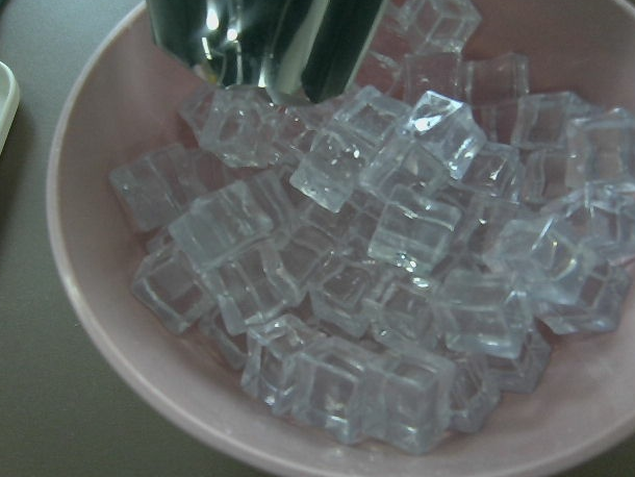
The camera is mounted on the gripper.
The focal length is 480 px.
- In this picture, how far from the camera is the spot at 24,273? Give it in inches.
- Around 9.3 in.
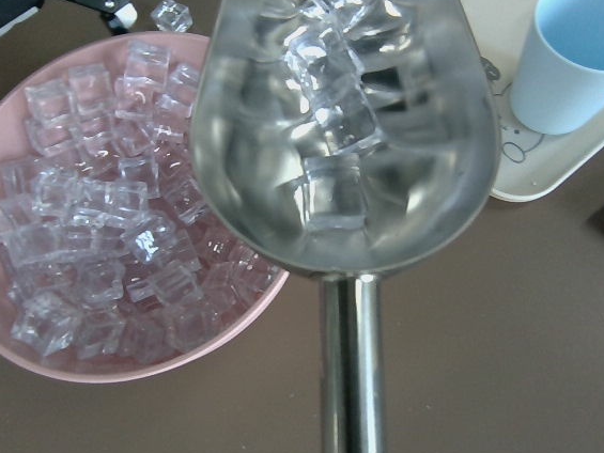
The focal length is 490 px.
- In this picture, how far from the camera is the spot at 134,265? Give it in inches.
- Around 11.8 in.
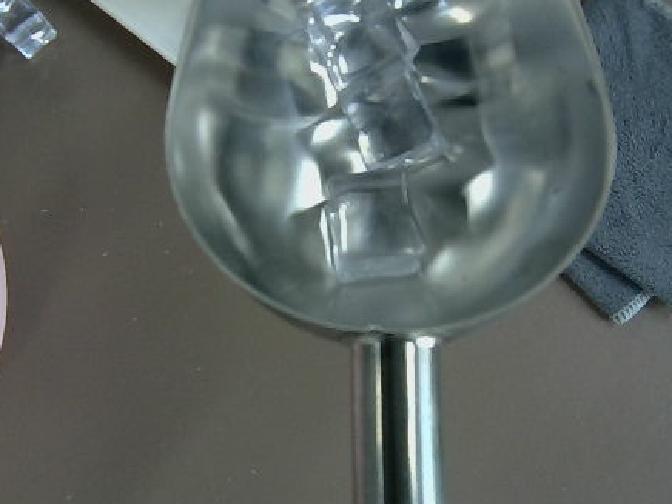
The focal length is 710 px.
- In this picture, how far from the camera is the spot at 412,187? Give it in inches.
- Around 6.0 in.
